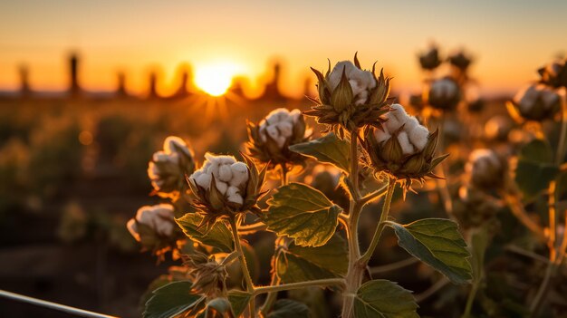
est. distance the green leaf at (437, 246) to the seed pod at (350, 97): 5 inches
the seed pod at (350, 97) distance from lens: 25 inches
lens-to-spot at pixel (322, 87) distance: 26 inches
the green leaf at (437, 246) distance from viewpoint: 26 inches
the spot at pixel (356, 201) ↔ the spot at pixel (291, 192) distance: 2 inches
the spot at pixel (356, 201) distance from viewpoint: 26 inches
